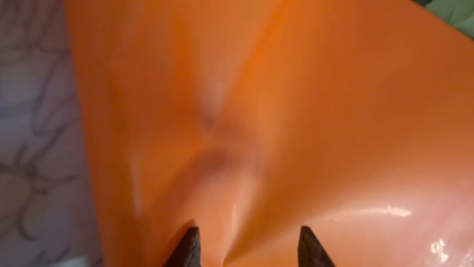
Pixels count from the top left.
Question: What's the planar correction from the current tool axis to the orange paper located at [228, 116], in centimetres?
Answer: Shift 0.8 cm left and 3.9 cm up.

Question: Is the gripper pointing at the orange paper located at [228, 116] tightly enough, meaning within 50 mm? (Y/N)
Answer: Y

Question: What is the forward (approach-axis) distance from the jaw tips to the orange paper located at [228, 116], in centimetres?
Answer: Close to 2.2 cm.

